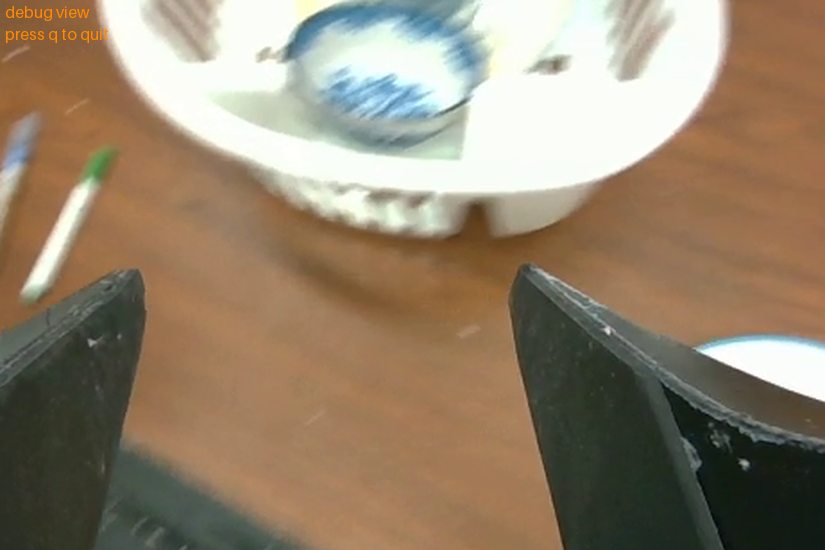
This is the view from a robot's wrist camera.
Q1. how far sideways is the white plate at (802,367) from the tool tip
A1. Close to 26.9cm right.

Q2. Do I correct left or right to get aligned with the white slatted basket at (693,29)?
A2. It's right for the white slatted basket at (693,29).

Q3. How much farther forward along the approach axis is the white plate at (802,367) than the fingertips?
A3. Approx. 9.9cm.

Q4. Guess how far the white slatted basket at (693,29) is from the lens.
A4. 31.9cm or so.

